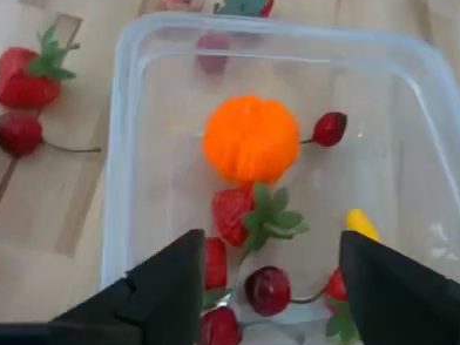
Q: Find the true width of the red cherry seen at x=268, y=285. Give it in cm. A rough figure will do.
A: 2 cm.
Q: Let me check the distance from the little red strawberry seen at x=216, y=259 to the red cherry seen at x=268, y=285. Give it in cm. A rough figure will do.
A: 3 cm.
